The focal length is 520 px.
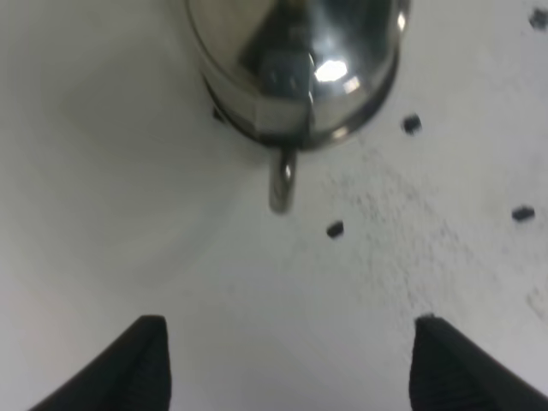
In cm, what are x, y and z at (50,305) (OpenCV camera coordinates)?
(-11.9, 5.0, 27.3)

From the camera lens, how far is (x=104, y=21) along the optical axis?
26.2 centimetres

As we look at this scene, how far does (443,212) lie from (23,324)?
225 millimetres

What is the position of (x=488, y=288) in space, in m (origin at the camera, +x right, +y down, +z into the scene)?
(0.105, 0.040, 0.262)

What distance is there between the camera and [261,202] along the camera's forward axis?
0.27m

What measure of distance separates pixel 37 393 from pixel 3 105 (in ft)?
0.50

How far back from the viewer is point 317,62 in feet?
0.57

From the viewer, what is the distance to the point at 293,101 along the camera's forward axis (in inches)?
6.73

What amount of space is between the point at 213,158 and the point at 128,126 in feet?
0.15

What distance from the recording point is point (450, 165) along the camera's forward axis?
260 millimetres

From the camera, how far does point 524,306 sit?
10.29 inches

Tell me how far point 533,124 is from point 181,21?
180 mm

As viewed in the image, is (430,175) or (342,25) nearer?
(342,25)

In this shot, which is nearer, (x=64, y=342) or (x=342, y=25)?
(x=342, y=25)

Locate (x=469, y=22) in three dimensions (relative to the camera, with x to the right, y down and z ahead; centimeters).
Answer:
(9.3, -9.1, 25.6)

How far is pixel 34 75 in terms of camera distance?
0.27m

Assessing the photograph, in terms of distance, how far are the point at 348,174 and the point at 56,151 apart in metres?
0.15

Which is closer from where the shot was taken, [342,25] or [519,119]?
[342,25]

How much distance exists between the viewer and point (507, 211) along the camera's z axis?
0.26 meters

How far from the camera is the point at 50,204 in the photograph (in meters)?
0.27
